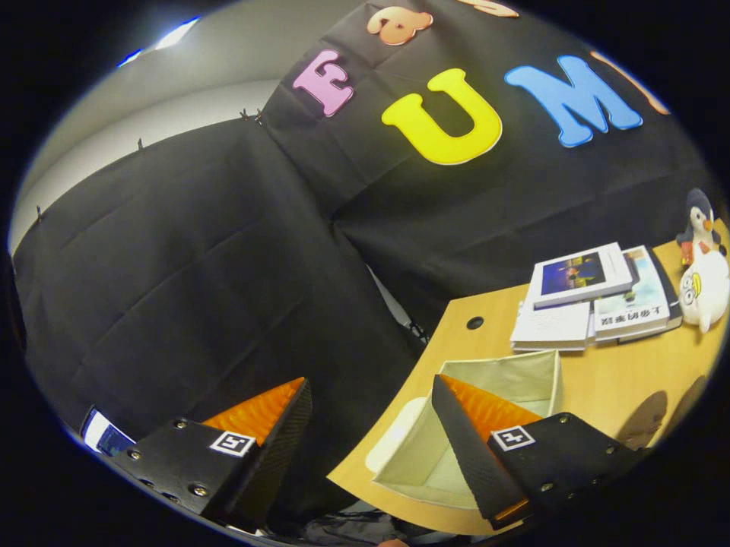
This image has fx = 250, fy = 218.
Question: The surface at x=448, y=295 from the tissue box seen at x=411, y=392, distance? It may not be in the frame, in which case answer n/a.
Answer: n/a

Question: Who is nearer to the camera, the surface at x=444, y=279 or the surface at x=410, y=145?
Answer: the surface at x=410, y=145

